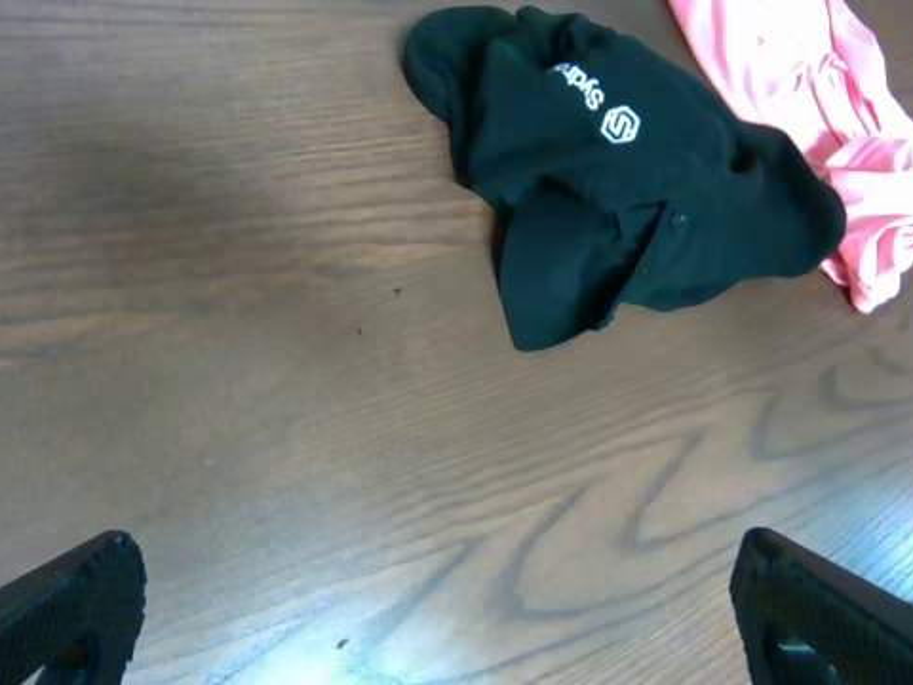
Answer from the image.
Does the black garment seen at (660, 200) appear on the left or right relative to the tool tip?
Going by the photo, right.

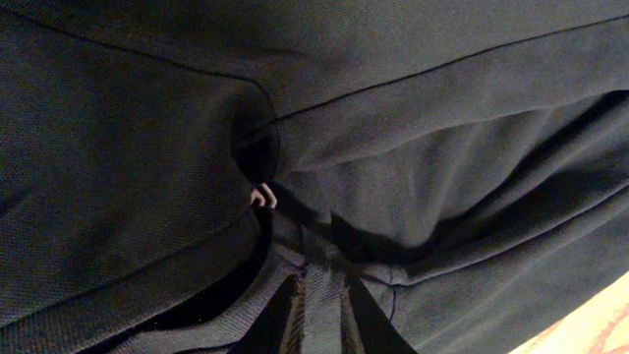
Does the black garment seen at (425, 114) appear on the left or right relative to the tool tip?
Going by the photo, right.

